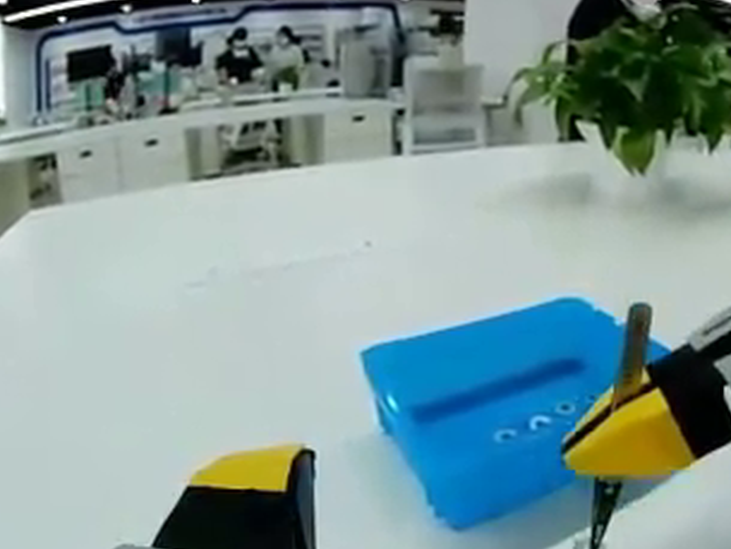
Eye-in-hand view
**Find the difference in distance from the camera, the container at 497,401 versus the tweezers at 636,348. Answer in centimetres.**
About 16.0 centimetres.

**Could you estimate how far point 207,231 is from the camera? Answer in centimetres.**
About 75.0 centimetres.

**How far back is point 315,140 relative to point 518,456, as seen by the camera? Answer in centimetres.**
About 278.1 centimetres.

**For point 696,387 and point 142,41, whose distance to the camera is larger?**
Point 142,41.

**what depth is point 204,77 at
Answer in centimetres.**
About 497.3 centimetres.

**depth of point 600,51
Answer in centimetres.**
About 66.0 centimetres.

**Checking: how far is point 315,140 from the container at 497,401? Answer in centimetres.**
About 284.9 centimetres.

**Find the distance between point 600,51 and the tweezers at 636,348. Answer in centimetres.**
About 66.8 centimetres.

